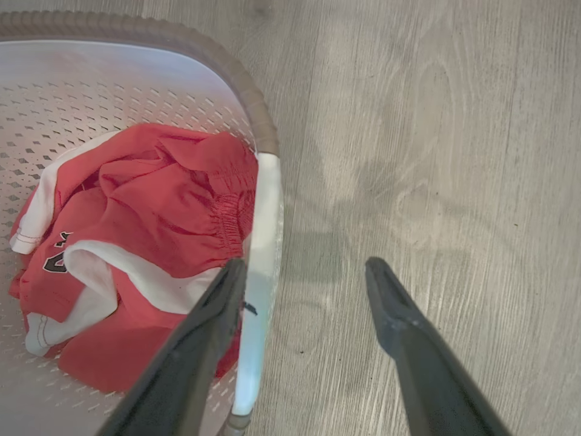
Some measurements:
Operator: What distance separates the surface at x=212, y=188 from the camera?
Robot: Depth: 231 millimeters.
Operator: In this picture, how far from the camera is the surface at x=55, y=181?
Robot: Close to 253 millimeters.
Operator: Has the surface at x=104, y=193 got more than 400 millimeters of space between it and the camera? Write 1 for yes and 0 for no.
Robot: 0
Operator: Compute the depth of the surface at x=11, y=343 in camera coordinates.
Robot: Looks like 252 millimeters.
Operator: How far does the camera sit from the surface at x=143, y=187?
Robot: About 235 millimeters.
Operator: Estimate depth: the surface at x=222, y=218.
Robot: Around 250 millimeters.
